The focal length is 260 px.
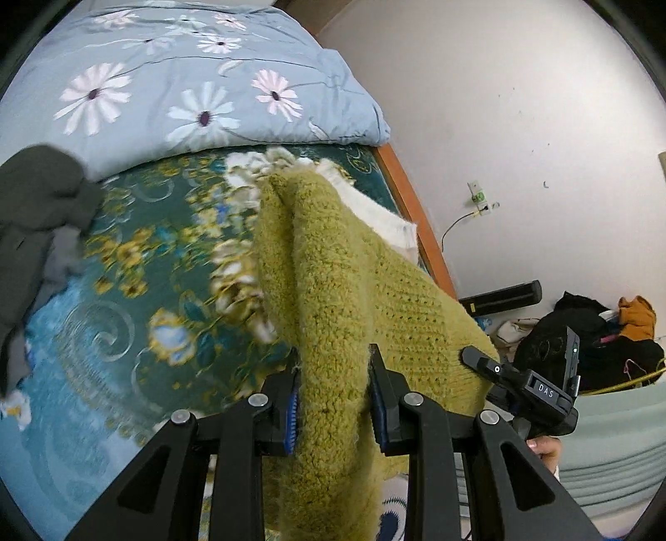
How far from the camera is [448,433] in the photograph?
6.3 cm

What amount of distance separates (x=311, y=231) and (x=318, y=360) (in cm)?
5.7

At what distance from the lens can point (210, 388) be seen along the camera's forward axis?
1.136ft

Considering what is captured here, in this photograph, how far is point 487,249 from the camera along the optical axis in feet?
5.394

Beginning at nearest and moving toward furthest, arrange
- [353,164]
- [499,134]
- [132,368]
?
[132,368] < [353,164] < [499,134]

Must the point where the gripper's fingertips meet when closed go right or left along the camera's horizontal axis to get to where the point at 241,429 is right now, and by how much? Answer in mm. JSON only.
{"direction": "left", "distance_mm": 27}

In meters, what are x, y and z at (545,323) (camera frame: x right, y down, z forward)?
(1.514, 0.269, 1.332)

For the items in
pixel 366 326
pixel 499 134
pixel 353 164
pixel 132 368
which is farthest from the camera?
pixel 499 134

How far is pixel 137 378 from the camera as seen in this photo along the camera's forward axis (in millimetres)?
281

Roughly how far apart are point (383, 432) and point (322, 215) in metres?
0.096

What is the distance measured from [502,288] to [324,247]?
2.033 metres

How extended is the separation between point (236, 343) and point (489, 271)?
6.234 ft

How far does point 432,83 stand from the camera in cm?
128.6

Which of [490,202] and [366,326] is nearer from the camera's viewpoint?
[366,326]

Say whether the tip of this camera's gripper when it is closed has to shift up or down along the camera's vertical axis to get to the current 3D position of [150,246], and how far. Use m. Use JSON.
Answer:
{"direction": "up", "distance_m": 0.098}

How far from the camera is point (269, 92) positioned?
47.8cm

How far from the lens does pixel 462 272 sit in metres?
1.870

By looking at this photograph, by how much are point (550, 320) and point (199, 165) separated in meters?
2.060

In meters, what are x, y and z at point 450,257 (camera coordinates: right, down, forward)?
(0.951, -0.225, 1.891)

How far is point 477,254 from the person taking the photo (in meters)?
1.718

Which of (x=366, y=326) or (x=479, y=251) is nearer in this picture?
(x=366, y=326)

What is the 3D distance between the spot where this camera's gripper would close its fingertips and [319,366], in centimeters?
3.6

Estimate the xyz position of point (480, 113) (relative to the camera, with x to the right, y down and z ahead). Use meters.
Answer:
(0.985, -1.134, 1.192)

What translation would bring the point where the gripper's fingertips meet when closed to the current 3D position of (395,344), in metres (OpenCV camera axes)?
(0.040, 0.002, 0.023)

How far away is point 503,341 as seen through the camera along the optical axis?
169.4cm

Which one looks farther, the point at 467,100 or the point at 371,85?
the point at 371,85

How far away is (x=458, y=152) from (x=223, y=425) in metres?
1.933
